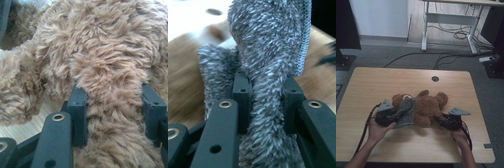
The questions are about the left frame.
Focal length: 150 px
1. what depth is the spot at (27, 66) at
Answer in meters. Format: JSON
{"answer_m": 0.121}
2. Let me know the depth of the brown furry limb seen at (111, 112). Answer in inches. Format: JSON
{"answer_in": 3.2}
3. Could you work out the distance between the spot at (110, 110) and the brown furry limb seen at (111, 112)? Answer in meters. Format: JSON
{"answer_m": 0.001}
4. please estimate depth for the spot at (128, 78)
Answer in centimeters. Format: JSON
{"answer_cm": 8.4}
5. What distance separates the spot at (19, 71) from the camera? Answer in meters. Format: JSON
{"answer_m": 0.110}
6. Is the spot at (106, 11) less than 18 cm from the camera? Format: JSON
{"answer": true}
